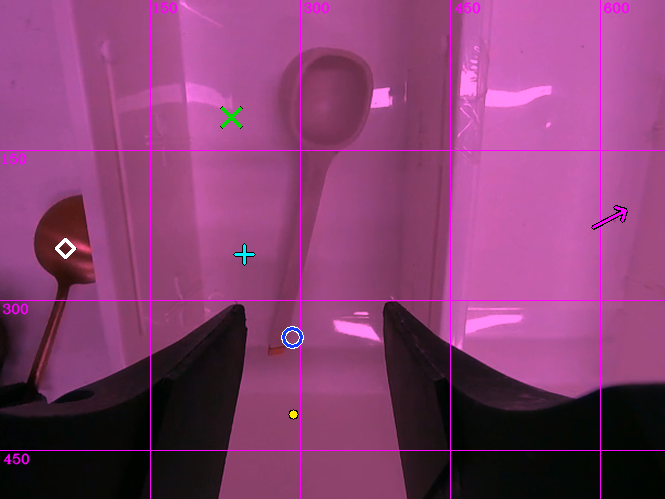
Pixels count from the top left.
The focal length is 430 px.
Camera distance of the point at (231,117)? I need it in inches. 9.3
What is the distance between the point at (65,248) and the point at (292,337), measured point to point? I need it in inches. 5.5
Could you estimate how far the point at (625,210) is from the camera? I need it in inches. 9.8
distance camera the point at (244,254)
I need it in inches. 10.0
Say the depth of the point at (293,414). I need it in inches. 10.5
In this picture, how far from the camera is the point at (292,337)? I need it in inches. 10.6
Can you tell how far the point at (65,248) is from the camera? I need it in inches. 9.3
